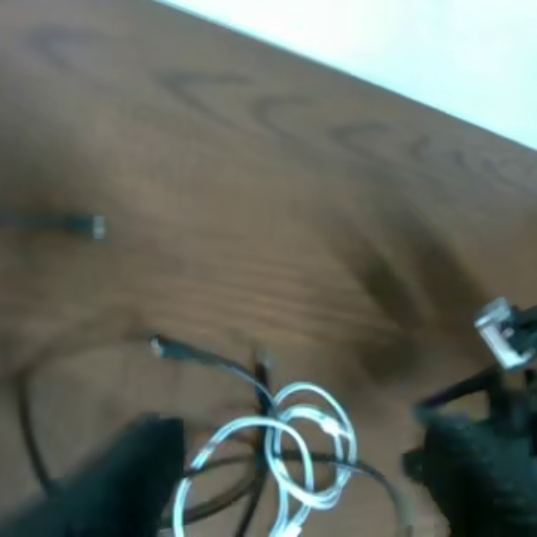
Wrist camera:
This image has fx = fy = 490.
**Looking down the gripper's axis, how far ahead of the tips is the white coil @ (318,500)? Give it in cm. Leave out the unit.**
20

